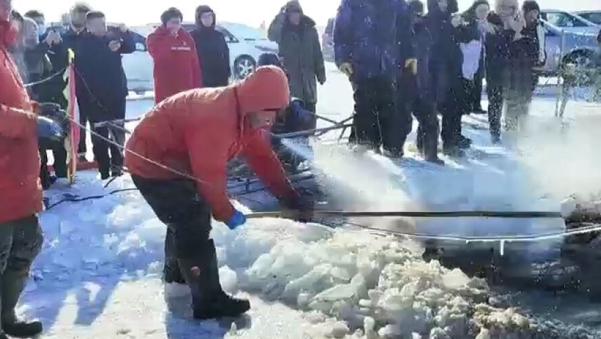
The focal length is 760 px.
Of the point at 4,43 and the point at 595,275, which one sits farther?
the point at 595,275

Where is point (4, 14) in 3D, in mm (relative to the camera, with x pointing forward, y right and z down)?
(3512, -1388, -724)

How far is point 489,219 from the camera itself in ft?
20.4

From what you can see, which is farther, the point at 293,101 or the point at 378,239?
the point at 293,101

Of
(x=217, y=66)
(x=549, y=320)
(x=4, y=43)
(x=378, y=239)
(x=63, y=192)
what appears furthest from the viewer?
(x=217, y=66)

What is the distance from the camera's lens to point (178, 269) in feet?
16.3

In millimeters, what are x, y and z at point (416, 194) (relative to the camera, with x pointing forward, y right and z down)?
(7100, 1076, 236)

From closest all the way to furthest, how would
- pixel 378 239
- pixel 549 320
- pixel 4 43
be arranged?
1. pixel 4 43
2. pixel 549 320
3. pixel 378 239

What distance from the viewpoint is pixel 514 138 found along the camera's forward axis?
10.5 meters

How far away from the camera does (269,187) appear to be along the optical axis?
4854 mm

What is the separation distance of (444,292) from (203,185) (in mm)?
1491

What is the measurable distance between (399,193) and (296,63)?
3.18m

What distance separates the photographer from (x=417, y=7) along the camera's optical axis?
1022 centimetres

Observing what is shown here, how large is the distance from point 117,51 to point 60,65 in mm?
674

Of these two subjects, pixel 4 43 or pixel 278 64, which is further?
pixel 278 64

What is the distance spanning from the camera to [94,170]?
30.8 feet

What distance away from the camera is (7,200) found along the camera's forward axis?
11.3 feet

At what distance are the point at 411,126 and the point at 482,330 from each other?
6.28 meters

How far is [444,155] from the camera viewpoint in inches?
362

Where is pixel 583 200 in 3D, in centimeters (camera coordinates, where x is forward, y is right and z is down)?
(583, 215, 24)

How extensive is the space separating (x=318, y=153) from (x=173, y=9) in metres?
2.41

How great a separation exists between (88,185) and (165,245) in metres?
3.49

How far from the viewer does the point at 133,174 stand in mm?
4464
